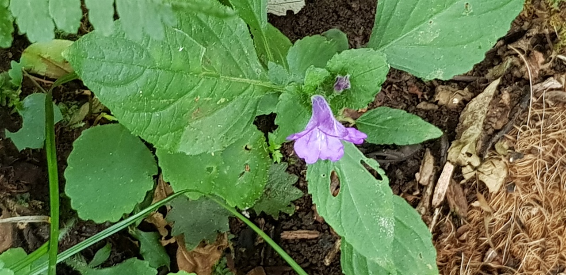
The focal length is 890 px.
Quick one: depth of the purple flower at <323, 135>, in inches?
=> 12.4 inches.
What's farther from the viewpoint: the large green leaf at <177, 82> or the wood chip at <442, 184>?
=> The wood chip.
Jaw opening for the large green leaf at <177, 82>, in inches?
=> 2.0 inches.
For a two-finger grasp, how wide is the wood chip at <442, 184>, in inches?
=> 0.2 inches.
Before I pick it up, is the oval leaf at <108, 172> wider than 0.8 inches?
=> Yes.
